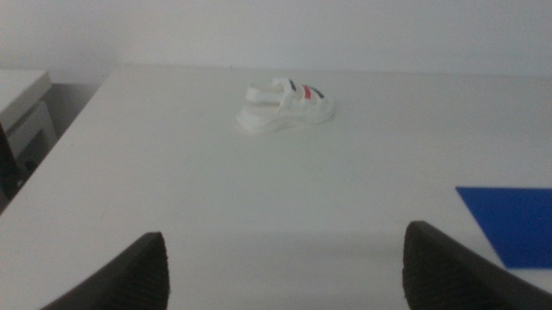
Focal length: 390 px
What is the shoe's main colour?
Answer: The shoe is mainly white.
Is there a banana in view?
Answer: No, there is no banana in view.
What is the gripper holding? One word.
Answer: Nothing
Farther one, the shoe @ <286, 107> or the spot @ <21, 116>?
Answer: The spot @ <21, 116>.
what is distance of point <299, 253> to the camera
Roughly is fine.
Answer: 298 millimeters.
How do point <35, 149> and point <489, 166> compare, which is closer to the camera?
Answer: Point <489, 166>.
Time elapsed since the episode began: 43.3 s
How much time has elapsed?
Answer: 43.3 seconds have elapsed.
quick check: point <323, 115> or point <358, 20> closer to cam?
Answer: Point <323, 115>.
